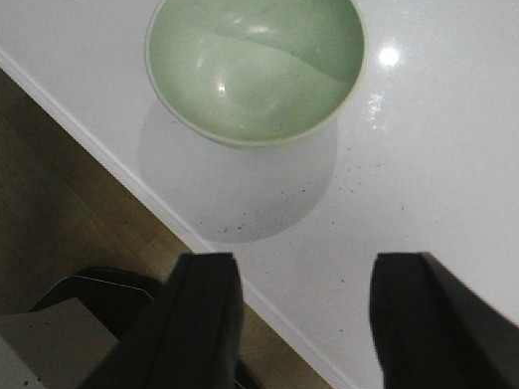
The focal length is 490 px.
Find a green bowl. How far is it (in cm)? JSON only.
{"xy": [256, 38], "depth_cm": 34.8}
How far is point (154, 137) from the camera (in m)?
0.340
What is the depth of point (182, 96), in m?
0.313
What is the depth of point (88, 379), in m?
0.077
